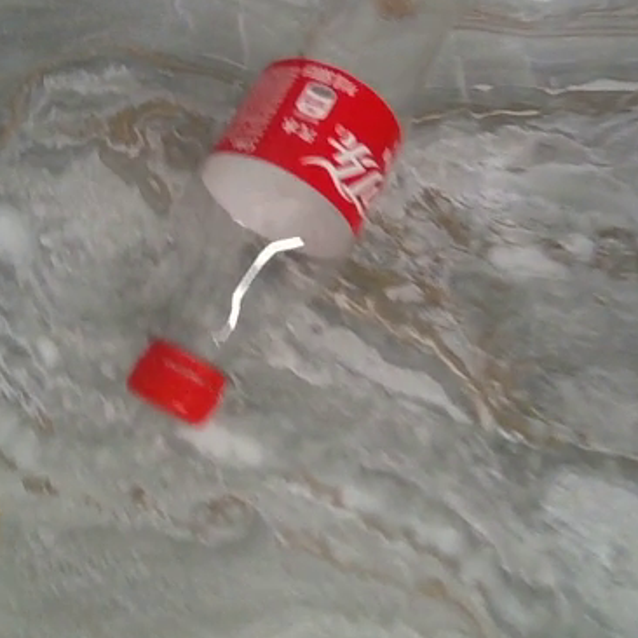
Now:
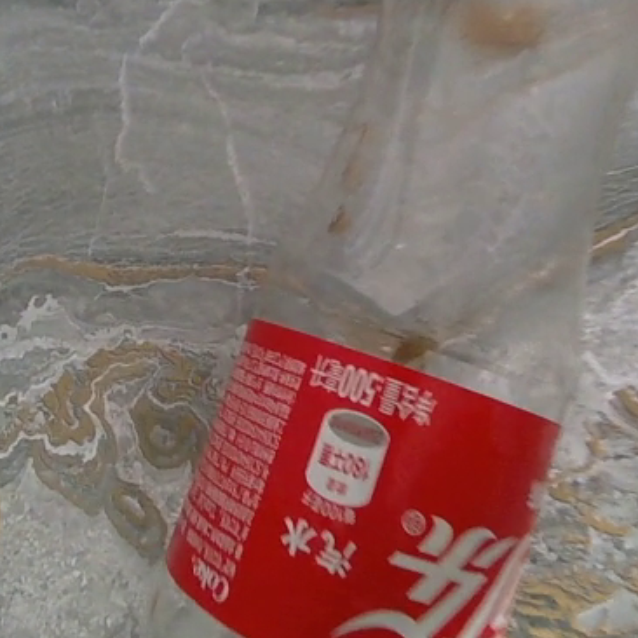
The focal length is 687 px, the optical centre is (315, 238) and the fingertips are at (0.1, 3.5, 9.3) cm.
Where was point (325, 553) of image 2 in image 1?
[303, 133]
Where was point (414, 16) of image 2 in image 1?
out of view
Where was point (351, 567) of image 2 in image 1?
[314, 140]
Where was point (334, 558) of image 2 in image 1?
[307, 136]
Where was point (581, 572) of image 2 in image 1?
[392, 270]
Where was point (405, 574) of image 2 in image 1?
[334, 148]
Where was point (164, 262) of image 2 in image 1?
[194, 65]
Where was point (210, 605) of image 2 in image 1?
[244, 153]
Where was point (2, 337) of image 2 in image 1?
[91, 80]
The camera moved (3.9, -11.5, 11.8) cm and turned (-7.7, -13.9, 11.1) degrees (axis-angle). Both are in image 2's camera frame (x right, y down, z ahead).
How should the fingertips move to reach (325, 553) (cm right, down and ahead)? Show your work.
Match in image 1: (303, 133)
Lens distortion: small
With the camera's turn undone = (303, 133) rotated by (7.7, 13.9, -11.1) degrees = (443, 20)
Parallax in y = 20 - 553 = -533 px
Pixels from centre = 20 - 238 = -218 px
Depth = (focal length · move down - pixels from centre · move ahead) / parallax = (687 · (-11.5) - (-218) · 11.8) / (-533) = (-7900.5 - (-2572.4)) / (-533) = -5328.1 / (-533) = 10.0 cm
Right of the camera = (x - centre x) · depth / focal length = (325 - 315) · 10.0 / 687 = 0.1 cm
Down from the camera = (y - centre y) · depth / focal length = (553 - 238) · 10.0 / 687 = 4.6 cm
Offset = (right, down, depth) - fingertips = (0.1, 4.6, 10.0) - (0.1, 3.5, 9.3) = (0.0, 1.1, 0.7) cm
Between the fingers? maybe
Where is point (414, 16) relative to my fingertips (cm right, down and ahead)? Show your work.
Match in image 1: out of view, so can't triangulate
Depth by eye ≈ 18.1 cm
Right of the camera = (x - centre x) · depth / focal length = (414 - 315) · 18.1 / 687 = 2.6 cm
Down from the camera = (y - centre y) · depth / focal length = (16 - 238) · 18.1 / 687 = -5.8 cm
Offset = (right, down, depth) - fingertips = (2.6, -5.8, 18.1) - (0.1, 3.5, 9.3) = (2.5, -9.3, 8.8) cm
Between the fingers? no
